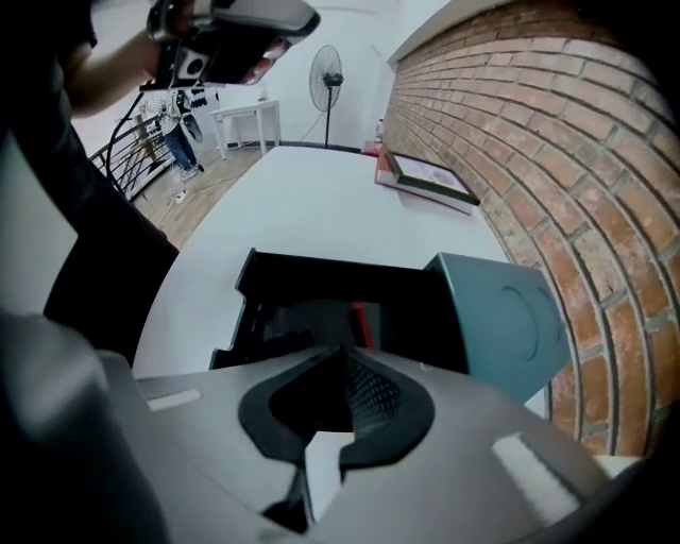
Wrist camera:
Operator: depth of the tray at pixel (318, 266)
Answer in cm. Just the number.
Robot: 14.6
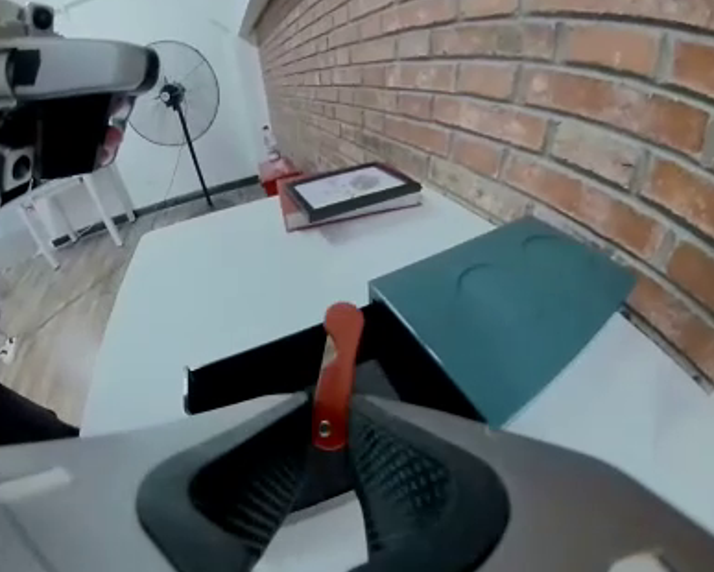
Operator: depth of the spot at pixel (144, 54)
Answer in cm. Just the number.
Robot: 8.8
